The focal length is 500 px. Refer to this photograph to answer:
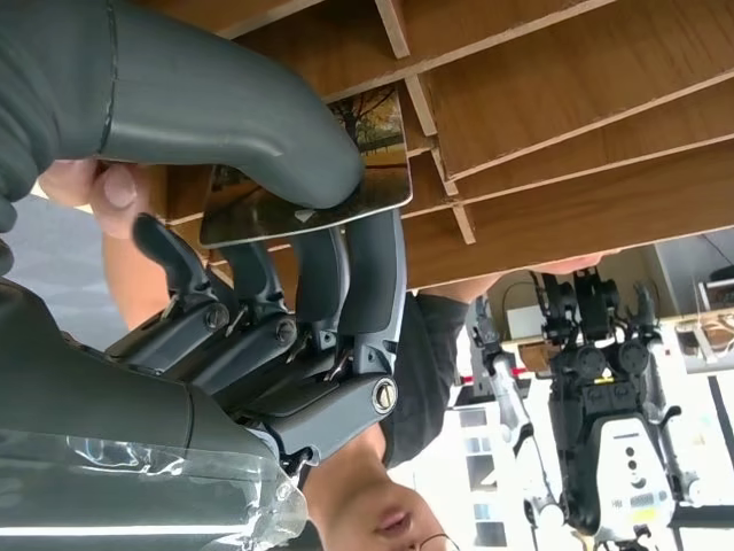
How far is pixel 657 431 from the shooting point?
6.188 feet

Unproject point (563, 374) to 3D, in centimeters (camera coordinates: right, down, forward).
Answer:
(74.2, 37.6, 189.0)

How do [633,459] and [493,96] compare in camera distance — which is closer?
[493,96]

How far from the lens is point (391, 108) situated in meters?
0.13

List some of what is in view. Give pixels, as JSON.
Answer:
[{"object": "picture card", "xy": [367, 161]}]

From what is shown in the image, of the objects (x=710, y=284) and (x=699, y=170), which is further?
(x=710, y=284)

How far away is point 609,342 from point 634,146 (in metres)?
2.02

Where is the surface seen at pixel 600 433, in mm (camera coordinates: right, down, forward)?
(809, 549, 1733)

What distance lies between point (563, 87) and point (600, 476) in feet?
6.14

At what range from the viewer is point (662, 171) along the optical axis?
6.65 inches

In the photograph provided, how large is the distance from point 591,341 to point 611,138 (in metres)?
1.96

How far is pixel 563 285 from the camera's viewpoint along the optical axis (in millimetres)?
1993

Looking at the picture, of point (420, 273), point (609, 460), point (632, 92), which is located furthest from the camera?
point (609, 460)

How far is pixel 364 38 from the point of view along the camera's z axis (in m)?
0.13

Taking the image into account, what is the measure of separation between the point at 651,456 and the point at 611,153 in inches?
77.84

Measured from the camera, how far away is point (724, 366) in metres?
2.50

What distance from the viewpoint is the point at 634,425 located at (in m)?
1.78

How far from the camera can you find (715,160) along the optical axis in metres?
0.16
